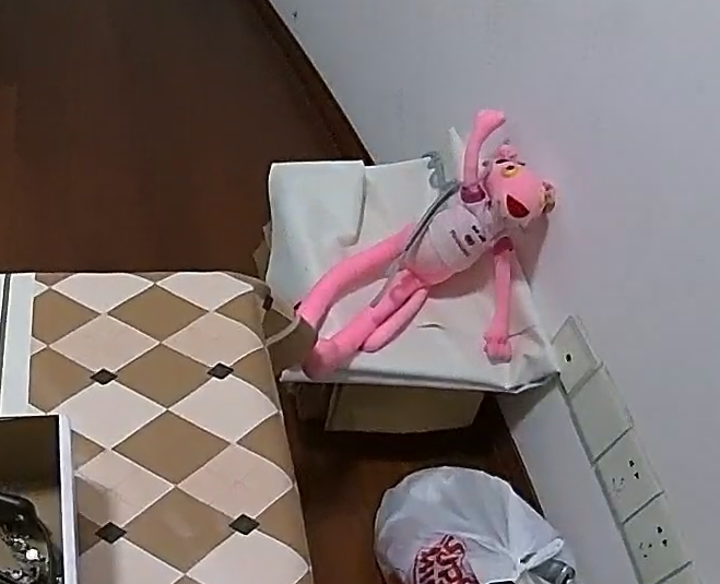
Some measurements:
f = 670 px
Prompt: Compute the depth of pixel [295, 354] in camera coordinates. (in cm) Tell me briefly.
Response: Depth: 66.7 cm.

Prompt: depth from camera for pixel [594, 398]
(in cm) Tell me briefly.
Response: I'd say 81.3 cm.

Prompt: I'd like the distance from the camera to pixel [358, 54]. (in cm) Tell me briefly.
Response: I'd estimate 141.9 cm.

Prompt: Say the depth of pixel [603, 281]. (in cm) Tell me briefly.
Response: Depth: 80.1 cm.

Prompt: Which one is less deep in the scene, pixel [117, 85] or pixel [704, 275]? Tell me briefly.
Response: Pixel [704, 275], I think.

